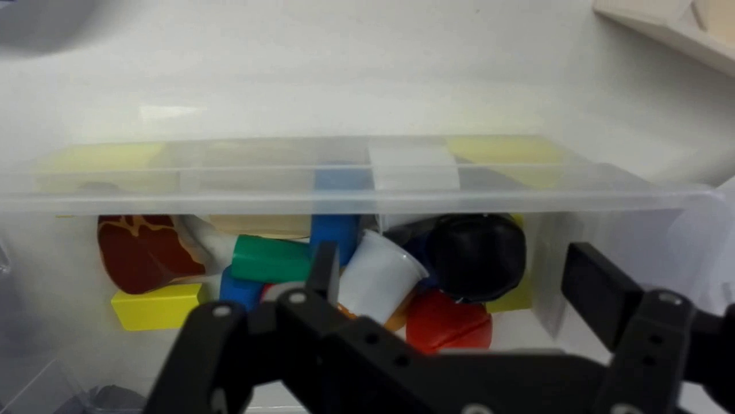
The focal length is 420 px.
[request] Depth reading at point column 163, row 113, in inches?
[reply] 9.2 in.
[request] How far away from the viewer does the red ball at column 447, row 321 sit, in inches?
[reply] 10.7 in.
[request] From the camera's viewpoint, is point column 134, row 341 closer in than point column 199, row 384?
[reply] No.
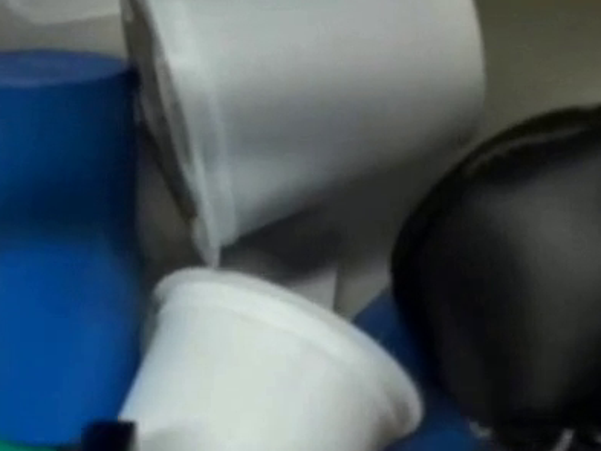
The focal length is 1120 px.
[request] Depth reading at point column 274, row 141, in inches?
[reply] 6.4 in.
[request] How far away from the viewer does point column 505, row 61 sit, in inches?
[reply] 8.0 in.
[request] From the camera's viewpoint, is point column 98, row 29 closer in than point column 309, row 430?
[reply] No.
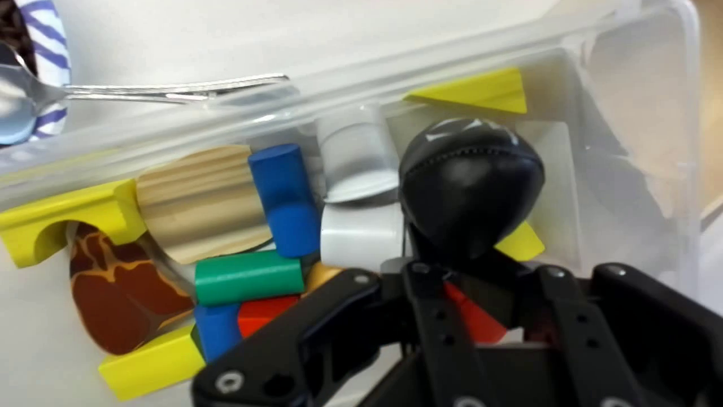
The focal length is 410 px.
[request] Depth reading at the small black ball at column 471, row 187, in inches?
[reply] 5.0 in.
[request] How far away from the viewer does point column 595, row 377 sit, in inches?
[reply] 3.0 in.
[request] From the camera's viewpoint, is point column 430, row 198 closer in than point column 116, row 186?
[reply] Yes.
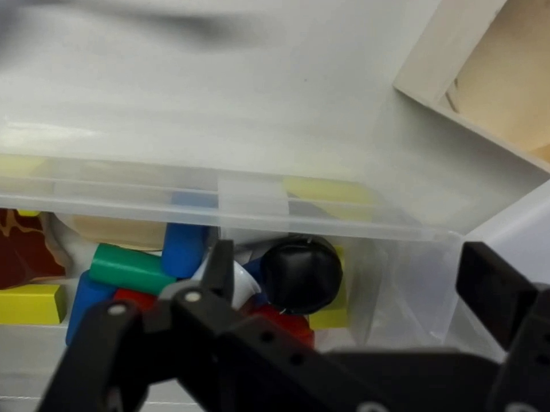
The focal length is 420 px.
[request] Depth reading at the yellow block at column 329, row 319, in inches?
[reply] 13.4 in.
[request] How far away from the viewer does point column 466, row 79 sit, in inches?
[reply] 10.9 in.
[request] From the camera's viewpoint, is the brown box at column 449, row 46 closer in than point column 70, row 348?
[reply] No.
